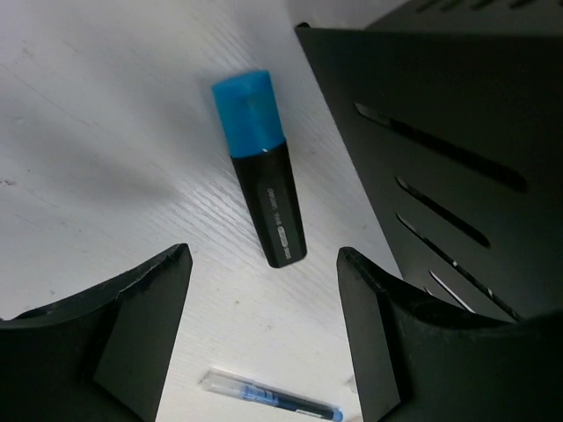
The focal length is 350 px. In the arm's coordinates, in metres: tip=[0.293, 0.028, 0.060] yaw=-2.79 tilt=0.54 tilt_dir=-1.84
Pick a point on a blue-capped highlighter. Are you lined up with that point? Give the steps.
Blue-capped highlighter: pixel (261, 188)
Spot straight below the gripper: (240, 212)
Gap right in the picture ≈ 0.008 m
Gap up in the picture ≈ 0.018 m
Picture right, in the arm's axes = (cos(yaw), sin(yaw)) = (cos(-2.79), sin(-2.79)) = (-0.939, -0.344)
Picture up, in the arm's axes = (-sin(yaw), cos(yaw)) = (0.344, -0.939)
Move = gap right · picture right + gap up · picture up = 0.008 · (-0.939, -0.344) + 0.018 · (0.344, -0.939) = (-0.001, -0.020) m
Target = tip + move = (0.293, 0.028) + (-0.001, -0.020) = (0.292, 0.008) m
Length of the move = √((-0.001)² + (-0.020)²) = 0.02002 m
Lined up (within 0.02 m)? 0.02002 ≥ 0.02, so no
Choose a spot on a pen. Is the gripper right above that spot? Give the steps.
Pen: pixel (269, 395)
Spot straight below the gripper: (240, 212)
Gap right in the picture ≈ 0.015 m
Gap up in the picture ≈ -0.159 m
Picture right, in the arm's axes = (cos(yaw), sin(yaw)) = (cos(-2.79), sin(-2.79)) = (-0.939, -0.344)
Picture up, in the arm's axes = (-sin(yaw), cos(yaw)) = (0.344, -0.939)
Move = gap right · picture right + gap up · picture up = 0.015 · (-0.939, -0.344) + (-0.159) · (0.344, -0.939) = (-0.069, 0.144) m
Target = tip + move = (0.293, 0.028) + (-0.069, 0.144) = (0.224, 0.172) m
Length of the move = √((-0.069)² + 0.144²) = 0.160 m
Lined up (within 0.02 m)? 0.160 ≥ 0.02, so no
